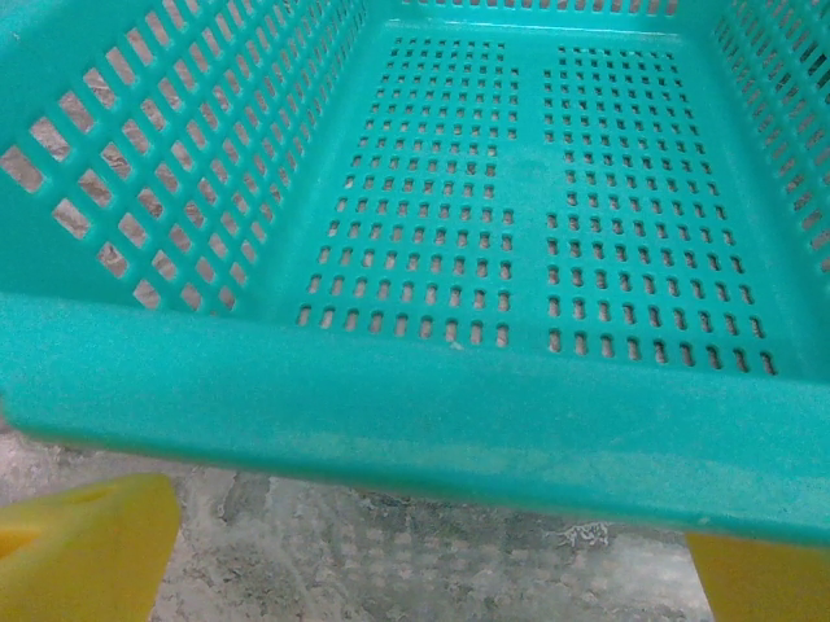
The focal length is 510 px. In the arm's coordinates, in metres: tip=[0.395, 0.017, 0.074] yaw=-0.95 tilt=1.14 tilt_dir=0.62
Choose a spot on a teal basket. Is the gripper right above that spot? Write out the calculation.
Teal basket: at (494, 252)
Spot straight below the gripper: (428, 503)
Error right in the image ≈ 0.026 m
Error up in the image ≈ 0.115 m
Image right, in the arm's axes = (cos(yaw), sin(yaw)) = (cos(-0.95), sin(-0.95)) = (0.582, -0.813)
Image up, in the arm's axes = (-sin(yaw), cos(yaw)) = (0.813, 0.582)
Move = error right × image right + error up × image up = 0.026 × (0.582, -0.813) + 0.115 × (0.813, 0.582) = (0.109, 0.046) m
New position = tip + move = (0.395, 0.017) + (0.109, 0.046) = (0.504, 0.063) m
Distance to move = √(0.109² + 0.046²) = 0.118 m
Lined up (within 0.02 m)? 0.118 ≥ 0.02, so no
